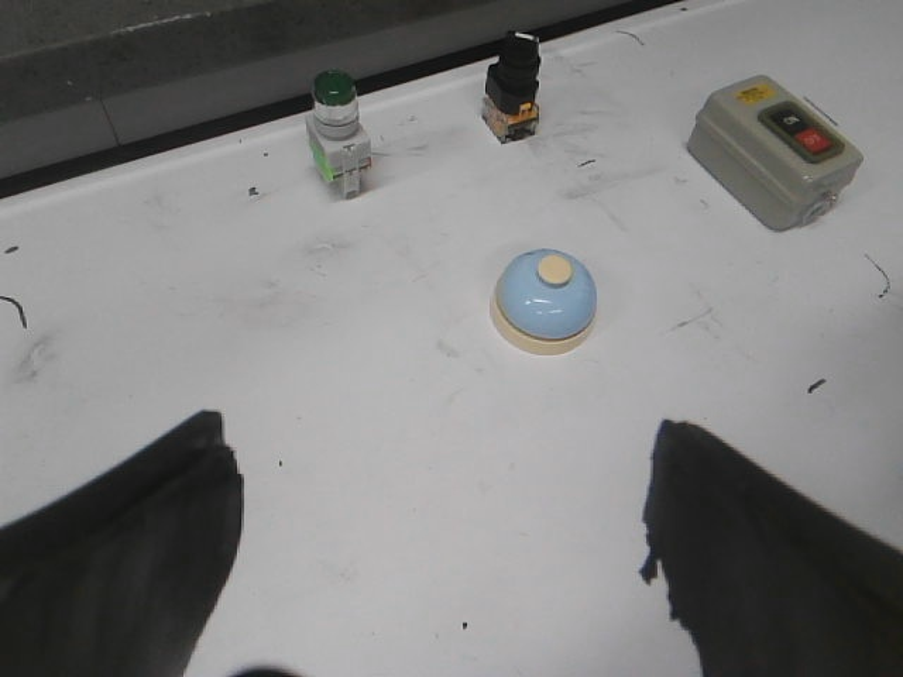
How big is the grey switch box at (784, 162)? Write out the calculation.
Physical size ≈ 10.9 cm
Endpoints: (709, 96), (832, 205)
Apparent size = √((832 - 709)² + (205 - 96)²) = 164 px
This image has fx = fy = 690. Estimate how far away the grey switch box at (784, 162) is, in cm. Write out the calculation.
Depth = focal length · physical size / apparent size = 690 · 10.9 / 164 = 45.9 cm
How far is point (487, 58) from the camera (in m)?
0.560
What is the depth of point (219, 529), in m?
0.099
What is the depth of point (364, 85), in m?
0.526
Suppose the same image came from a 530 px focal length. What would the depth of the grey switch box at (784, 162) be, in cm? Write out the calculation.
Depth = focal length · physical size / apparent size = 530 · 10.9 / 164 = 35.2 cm
